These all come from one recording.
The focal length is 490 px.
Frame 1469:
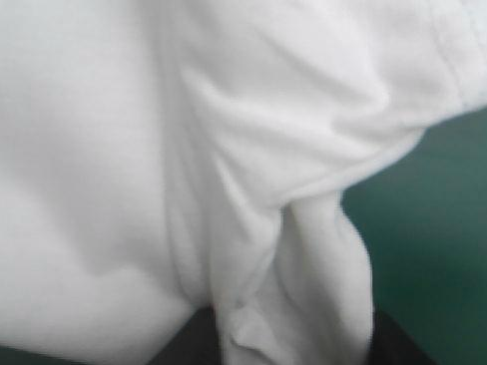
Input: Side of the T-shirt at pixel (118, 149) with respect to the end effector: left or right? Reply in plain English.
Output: The T-shirt at pixel (118, 149) lies to the gripper's left.
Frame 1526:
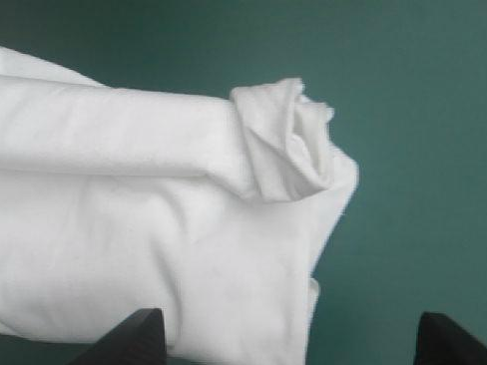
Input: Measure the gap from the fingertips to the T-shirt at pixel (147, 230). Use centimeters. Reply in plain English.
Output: The separation between the fingertips and the T-shirt at pixel (147, 230) measures 12.0 centimetres.
